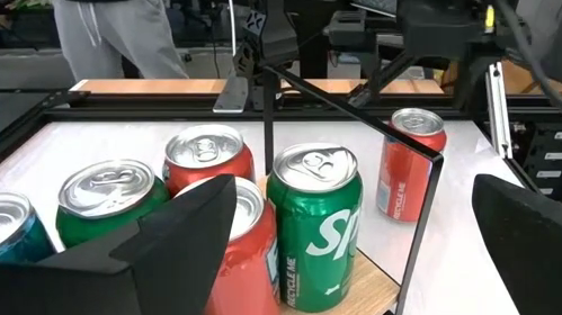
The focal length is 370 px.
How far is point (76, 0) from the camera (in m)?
1.224
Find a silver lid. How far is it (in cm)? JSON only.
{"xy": [108, 187], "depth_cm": 21.4}
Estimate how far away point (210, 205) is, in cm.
8.7
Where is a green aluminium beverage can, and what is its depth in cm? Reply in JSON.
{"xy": [313, 181], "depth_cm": 22.4}
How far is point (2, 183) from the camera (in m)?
0.468
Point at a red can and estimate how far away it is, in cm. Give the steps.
Position in the image: (208, 153)
Edge pixels: (164, 165), (248, 148)
Apparent span = sqrt((248 - 164)**2 + (165 - 148)**2) = 86 px
Physical span ~ 5.8 cm
Depth = focal length * physical span / apparent span = 370 * 5.8 / 86 = 25.0 cm
